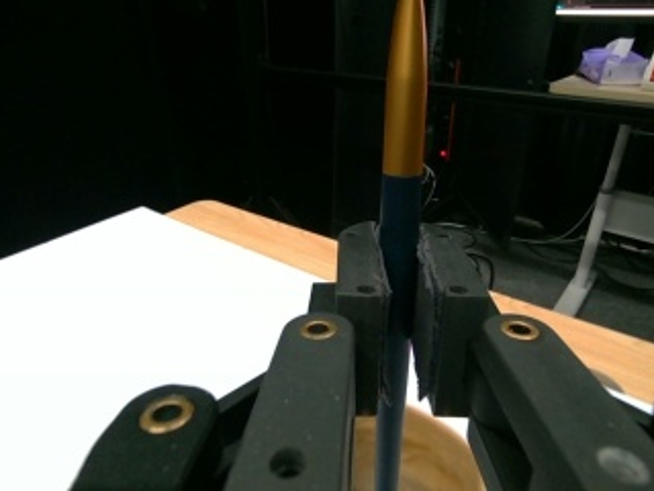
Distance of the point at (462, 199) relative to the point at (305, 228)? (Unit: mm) Straight line: 775 millimetres.
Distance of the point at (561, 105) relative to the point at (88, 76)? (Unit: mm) Straight line: 1097 millimetres.
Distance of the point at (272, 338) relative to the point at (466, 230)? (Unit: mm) Straight line: 1752 millimetres.
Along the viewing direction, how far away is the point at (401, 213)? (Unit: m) Approximately 0.088 metres.
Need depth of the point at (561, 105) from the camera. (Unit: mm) That's 862 millimetres.
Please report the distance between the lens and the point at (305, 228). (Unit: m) Close to 1.652 metres.
